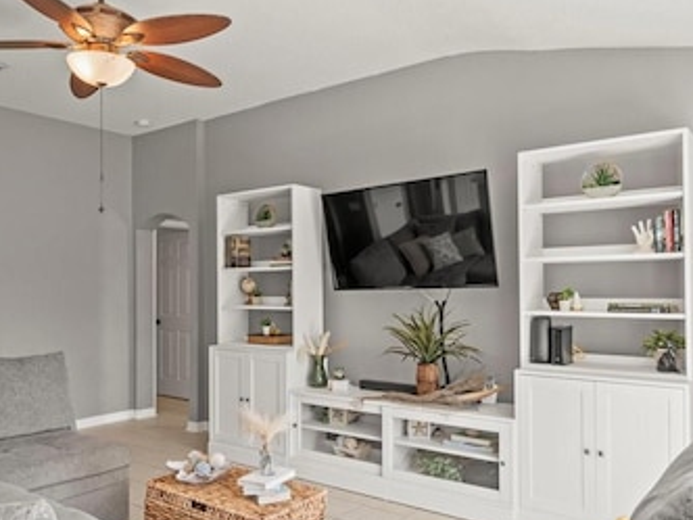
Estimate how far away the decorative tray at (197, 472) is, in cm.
306.6
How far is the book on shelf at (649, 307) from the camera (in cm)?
362.2
